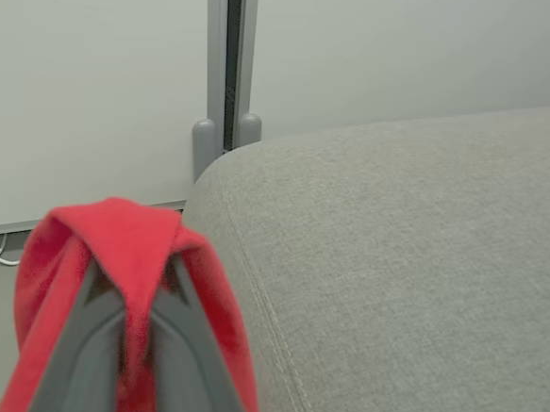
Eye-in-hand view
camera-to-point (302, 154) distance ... 480 millimetres.
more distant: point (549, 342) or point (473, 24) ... Point (473, 24).
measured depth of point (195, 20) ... 691 millimetres.
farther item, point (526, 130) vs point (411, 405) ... Point (526, 130).
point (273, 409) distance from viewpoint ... 285 millimetres.
